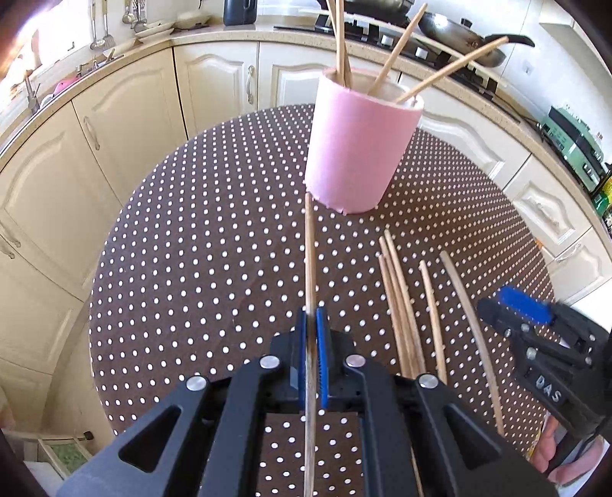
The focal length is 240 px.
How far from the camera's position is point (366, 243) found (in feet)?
0.64

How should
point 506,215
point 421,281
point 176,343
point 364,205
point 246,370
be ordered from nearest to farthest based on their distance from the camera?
1. point 246,370
2. point 176,343
3. point 421,281
4. point 364,205
5. point 506,215

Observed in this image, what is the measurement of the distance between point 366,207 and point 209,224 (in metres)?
0.14

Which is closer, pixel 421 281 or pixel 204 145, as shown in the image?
pixel 421 281

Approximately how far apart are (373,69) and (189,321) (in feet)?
2.03

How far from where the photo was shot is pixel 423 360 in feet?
0.48

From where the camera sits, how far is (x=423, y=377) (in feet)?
0.22

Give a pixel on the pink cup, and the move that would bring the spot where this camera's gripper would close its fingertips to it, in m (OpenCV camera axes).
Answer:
(358, 149), offset (0.035, -0.109, 0.020)

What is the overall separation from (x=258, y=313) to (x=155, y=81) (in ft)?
3.04

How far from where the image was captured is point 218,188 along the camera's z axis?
0.20 m

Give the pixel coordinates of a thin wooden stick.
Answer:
(311, 260)

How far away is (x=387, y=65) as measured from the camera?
144 mm

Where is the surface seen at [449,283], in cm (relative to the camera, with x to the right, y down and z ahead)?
(12.9, 2.5, 18.7)

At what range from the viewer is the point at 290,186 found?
0.705ft

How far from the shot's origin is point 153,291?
14.9cm

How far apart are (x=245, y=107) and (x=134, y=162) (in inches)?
18.82

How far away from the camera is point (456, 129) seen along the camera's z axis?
446 mm

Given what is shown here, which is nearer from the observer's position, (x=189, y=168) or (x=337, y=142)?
(x=337, y=142)

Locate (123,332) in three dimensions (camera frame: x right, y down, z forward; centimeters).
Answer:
(-13.8, 5.7, 12.9)
